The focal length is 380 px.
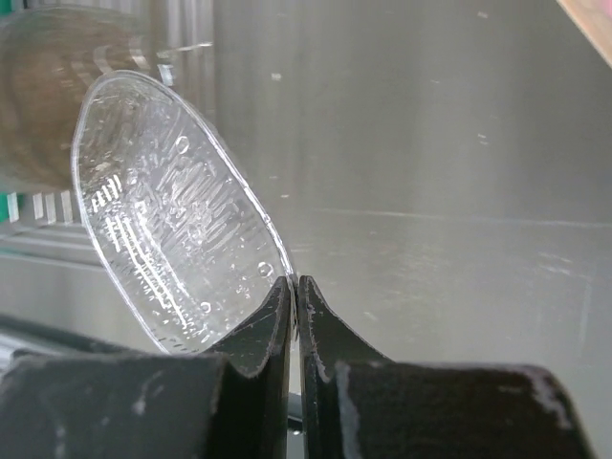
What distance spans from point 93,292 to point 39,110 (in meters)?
0.269

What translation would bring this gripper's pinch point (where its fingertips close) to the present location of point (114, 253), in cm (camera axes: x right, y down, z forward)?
(-9.4, -0.9, 4.0)

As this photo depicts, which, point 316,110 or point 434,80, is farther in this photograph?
point 316,110

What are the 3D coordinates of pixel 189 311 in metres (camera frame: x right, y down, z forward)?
(-0.057, 0.038, 0.183)

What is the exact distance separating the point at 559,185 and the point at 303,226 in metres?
0.199

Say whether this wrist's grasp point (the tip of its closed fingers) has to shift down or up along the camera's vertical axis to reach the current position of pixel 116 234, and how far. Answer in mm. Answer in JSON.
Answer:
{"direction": "up", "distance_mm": 19}

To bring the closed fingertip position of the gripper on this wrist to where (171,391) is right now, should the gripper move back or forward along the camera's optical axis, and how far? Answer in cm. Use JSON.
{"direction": "back", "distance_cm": 11.7}

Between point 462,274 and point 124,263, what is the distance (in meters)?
0.237

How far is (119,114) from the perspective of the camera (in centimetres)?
15.9

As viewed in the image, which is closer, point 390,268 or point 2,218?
point 390,268

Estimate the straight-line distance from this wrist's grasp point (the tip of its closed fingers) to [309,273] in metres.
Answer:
0.198

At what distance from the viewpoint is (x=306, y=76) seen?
32.3 cm

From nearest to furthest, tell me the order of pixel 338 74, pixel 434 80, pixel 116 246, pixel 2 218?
pixel 116 246, pixel 434 80, pixel 338 74, pixel 2 218

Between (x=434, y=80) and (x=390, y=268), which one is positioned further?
(x=390, y=268)

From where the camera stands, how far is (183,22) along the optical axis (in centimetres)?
37.1

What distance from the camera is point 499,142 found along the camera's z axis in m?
0.268

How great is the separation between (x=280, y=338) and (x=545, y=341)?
26.5cm

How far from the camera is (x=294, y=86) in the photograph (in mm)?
329

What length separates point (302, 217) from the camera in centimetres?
34.2

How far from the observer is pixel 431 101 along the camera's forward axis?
28.3 cm

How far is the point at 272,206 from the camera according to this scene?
353 millimetres

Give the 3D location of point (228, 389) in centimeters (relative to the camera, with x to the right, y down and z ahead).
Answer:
(-0.7, 1.4, 3.3)

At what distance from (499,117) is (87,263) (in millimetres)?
488

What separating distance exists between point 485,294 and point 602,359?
0.085m

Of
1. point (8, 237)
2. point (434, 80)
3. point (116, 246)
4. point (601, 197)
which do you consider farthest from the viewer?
point (8, 237)

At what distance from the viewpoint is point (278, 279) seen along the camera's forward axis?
135 mm

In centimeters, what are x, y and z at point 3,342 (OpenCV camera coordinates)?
(-47.9, 17.4, 58.6)
